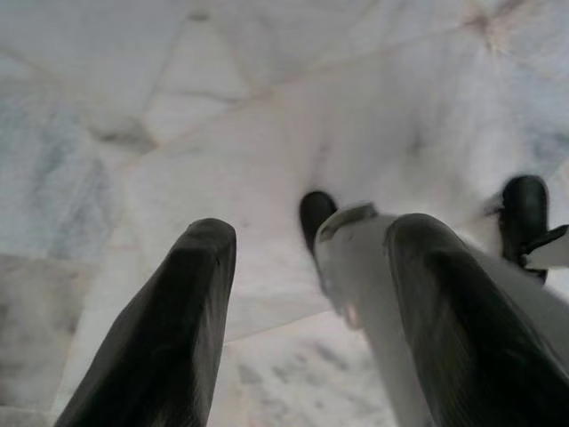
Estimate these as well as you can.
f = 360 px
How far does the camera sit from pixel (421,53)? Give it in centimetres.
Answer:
59.7 cm
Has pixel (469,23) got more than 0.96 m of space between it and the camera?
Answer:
no
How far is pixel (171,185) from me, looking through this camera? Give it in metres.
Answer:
0.632 m
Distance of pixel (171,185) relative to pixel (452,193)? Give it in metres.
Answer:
0.490 m
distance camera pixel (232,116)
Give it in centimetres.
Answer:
61.3 cm
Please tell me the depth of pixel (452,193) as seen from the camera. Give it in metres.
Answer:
0.625 m
